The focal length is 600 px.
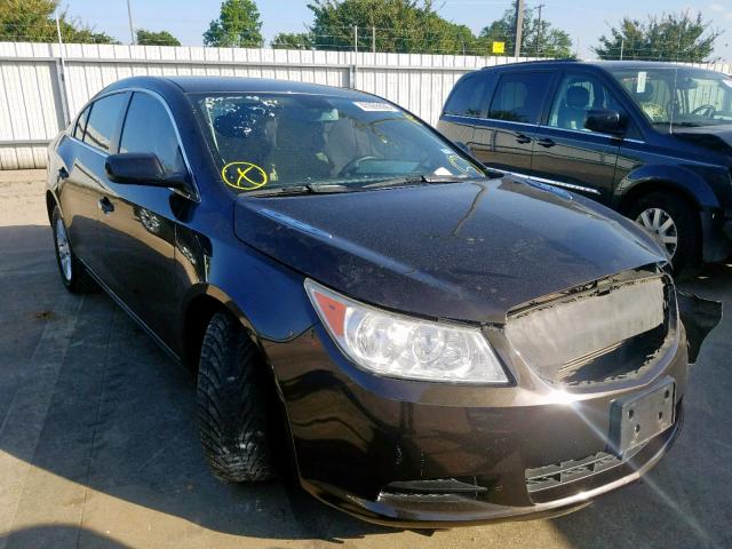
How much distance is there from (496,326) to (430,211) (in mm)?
772

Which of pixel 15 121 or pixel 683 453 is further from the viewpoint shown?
pixel 15 121

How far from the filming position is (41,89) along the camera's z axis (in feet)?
37.8

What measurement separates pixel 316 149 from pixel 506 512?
181 cm

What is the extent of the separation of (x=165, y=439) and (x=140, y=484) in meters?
0.32

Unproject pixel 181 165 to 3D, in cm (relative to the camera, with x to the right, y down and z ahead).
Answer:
(-80, -47, 262)

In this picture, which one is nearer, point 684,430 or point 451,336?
point 451,336

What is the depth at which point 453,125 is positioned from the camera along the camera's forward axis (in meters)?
6.67

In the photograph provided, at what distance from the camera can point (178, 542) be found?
2.10 metres

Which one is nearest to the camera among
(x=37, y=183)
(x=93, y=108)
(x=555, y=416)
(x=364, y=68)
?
(x=555, y=416)

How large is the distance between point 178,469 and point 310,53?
11.6 metres

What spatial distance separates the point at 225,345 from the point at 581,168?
4079mm

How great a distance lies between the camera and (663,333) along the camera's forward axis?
2.20 meters

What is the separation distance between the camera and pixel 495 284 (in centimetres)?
180

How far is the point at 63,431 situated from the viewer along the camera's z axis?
110 inches

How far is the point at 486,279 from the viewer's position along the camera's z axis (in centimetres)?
182

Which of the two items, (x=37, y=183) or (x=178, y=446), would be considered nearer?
(x=178, y=446)

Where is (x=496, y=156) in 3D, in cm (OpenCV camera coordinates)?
(131, -118, 605)

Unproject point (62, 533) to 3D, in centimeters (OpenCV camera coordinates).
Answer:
(-108, 92, 215)

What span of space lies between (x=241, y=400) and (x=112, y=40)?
38.4 metres

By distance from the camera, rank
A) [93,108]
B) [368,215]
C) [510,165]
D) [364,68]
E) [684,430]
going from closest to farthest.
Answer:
[368,215], [684,430], [93,108], [510,165], [364,68]

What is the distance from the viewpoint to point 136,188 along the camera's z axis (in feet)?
9.74

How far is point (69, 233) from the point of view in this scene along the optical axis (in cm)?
431
